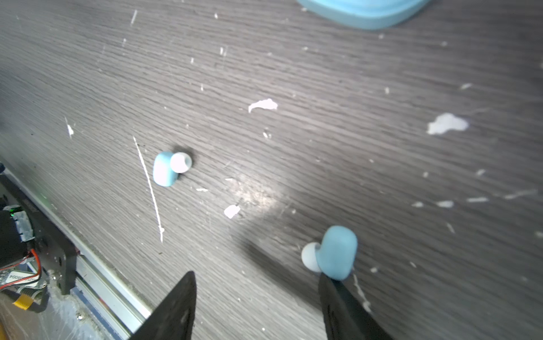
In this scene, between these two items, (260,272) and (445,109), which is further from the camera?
(260,272)

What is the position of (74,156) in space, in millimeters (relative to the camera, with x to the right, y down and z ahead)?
(-184, -14, 188)

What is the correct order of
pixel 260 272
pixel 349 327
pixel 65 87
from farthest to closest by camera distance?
pixel 65 87
pixel 260 272
pixel 349 327

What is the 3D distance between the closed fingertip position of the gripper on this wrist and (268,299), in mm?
30

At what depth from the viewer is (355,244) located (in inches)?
3.36

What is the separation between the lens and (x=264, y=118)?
100mm

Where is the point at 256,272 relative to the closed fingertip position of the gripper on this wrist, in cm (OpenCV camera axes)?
(-0.1, 0.7, 2.1)

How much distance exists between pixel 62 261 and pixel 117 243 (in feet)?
0.309

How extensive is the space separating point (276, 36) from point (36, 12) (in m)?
0.252

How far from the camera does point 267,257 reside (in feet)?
0.362

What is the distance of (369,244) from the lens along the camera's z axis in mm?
87

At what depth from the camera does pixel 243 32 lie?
0.098 meters

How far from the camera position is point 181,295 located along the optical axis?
0.244 ft

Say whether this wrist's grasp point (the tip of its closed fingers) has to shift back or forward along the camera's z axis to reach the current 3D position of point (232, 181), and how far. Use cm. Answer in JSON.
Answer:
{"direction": "forward", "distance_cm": 1.9}

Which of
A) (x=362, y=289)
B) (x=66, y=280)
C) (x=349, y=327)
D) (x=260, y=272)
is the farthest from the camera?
(x=66, y=280)

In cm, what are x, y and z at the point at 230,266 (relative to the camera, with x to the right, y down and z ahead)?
(-1.9, 5.7, 12.3)

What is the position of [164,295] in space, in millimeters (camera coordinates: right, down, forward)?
(-79, 96, 157)

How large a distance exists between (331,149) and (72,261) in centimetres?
28.9

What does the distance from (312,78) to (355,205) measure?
5.8cm

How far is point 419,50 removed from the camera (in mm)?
71

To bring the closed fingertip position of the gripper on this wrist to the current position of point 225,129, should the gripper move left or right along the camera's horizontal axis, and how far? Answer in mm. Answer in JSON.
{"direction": "left", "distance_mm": 19}

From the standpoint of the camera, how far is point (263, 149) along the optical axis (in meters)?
0.102

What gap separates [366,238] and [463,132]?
0.171 feet

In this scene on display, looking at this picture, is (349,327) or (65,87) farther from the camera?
(65,87)

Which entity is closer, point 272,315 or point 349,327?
point 349,327

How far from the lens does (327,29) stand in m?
0.082
